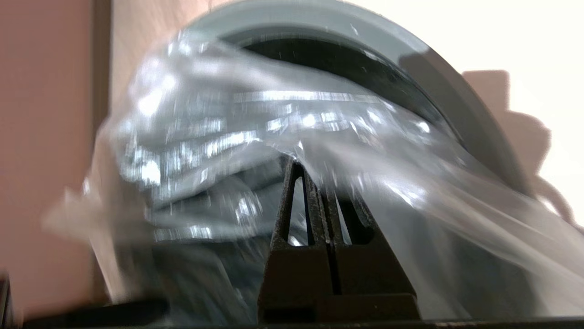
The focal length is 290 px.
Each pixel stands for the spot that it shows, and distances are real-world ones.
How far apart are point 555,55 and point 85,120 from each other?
31.85 inches

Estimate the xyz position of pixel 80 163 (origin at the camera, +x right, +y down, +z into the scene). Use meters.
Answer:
(-0.483, -0.002, 0.670)

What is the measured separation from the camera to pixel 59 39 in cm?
60.0

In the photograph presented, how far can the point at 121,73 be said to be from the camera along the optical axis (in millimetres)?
643

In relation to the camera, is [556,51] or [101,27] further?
[101,27]

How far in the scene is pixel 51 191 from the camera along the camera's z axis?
636mm

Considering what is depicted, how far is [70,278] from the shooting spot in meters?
0.702

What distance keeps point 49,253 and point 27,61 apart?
1.349 ft

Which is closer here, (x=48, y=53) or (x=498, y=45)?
(x=498, y=45)

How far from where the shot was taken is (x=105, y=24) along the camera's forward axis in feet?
2.141

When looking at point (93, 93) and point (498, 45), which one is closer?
point (498, 45)

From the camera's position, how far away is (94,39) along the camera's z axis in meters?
0.645

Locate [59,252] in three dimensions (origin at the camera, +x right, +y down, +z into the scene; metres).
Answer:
(-0.534, 0.203, 0.674)

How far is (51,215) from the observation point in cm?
64.5

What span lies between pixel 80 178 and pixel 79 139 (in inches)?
3.64

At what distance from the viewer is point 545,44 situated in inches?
10.83

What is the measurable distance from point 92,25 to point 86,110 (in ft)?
0.610

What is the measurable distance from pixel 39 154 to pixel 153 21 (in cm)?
36.0

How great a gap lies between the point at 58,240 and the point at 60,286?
115 mm

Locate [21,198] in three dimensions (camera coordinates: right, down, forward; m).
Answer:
(-0.548, 0.068, 0.595)

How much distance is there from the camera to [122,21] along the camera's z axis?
0.625 m
